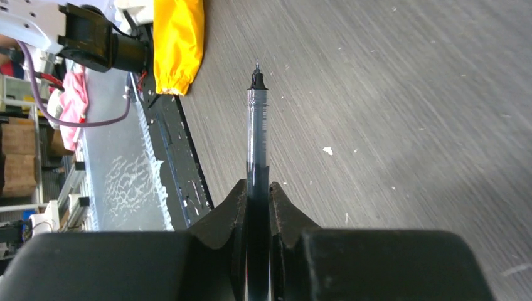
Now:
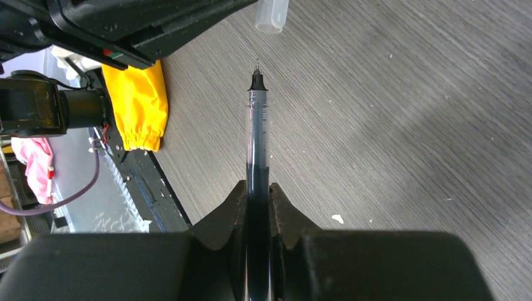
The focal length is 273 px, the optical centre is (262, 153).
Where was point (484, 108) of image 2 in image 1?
[460, 51]
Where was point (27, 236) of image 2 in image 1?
[40, 195]
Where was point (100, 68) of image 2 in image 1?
[151, 23]
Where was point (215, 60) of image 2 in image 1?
[251, 15]
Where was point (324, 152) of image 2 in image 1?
[327, 92]
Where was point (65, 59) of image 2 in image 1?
[123, 11]
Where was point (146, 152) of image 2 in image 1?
[174, 98]
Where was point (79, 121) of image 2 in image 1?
[123, 63]
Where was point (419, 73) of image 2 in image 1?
[414, 23]
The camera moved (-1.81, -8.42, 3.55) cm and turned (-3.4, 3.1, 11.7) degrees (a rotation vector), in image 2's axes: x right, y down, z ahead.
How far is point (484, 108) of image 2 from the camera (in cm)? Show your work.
Match in image 1: (460, 51)
Lens distortion: small
Without the rotation = (460, 51) rotated by (3.4, -3.1, -11.7) degrees = (418, -1)
Shift in y = -1 - 108 = -109 px
Pixels from centre = -1 - 153 = -154 px
Depth = (focal length * move down - pixels from centre * move ahead) / shift = (273 * (-8.42) - (-154) * 3.55) / (-109) = (-2298.66 - (-546.7)) / (-109) = -1751.96 / (-109) = 16.1 cm
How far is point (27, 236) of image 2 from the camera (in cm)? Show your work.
Match in image 1: (40, 195)
Lens distortion: small
Without the rotation = (40, 195) rotated by (3.4, -3.1, -11.7) degrees = (30, 227)
Shift in y = 227 - 236 = -9 px, too small to triangulate
Depth: about 301.0 cm
